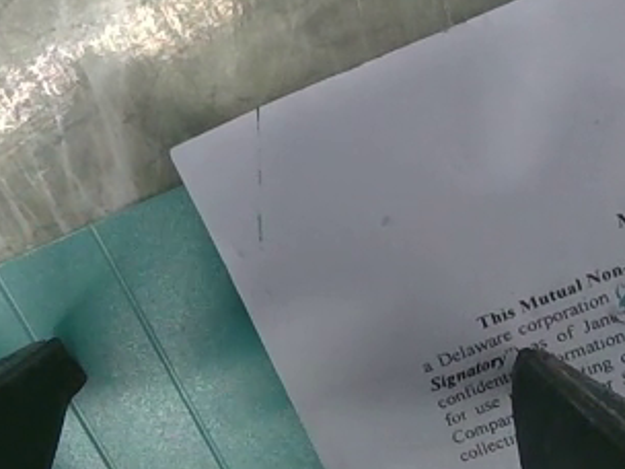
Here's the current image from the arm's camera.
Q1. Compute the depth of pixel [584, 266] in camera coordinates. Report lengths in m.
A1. 0.14 m

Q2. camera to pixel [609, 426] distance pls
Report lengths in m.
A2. 0.10 m

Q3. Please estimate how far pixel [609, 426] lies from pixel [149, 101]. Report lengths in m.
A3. 0.09 m

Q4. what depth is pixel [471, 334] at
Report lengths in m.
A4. 0.15 m

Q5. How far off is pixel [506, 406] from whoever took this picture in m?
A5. 0.15 m

